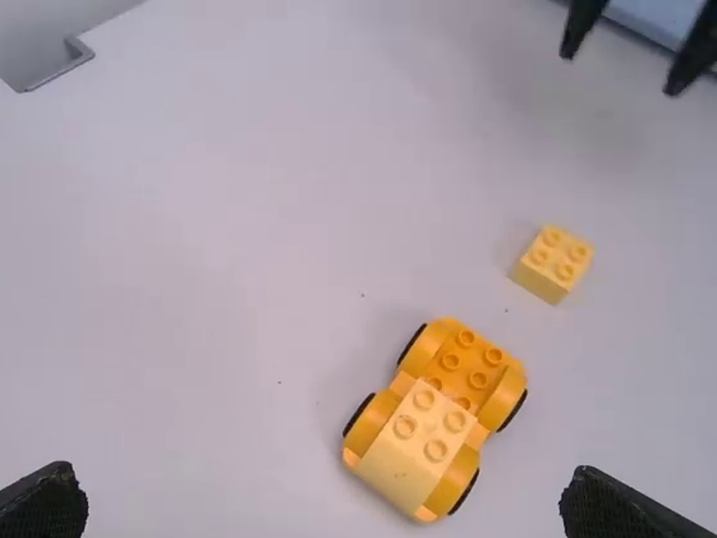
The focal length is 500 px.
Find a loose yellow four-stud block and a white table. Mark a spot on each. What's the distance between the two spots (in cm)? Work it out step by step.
Loose yellow four-stud block: at (547, 269), depth ≈ 28.2 cm
White table: at (155, 320), depth ≈ 28.1 cm
Offset in the image plane ≈ 22.4 cm
Depth offset = 28.2 − 28.1 = 0.1 cm
Total distance = √(offset in the image plane² + depth offset²) = √(22.4² + 0.1²) = 22.4 cm
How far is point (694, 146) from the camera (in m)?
0.357
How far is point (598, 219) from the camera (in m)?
0.324
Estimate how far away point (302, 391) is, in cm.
26.5
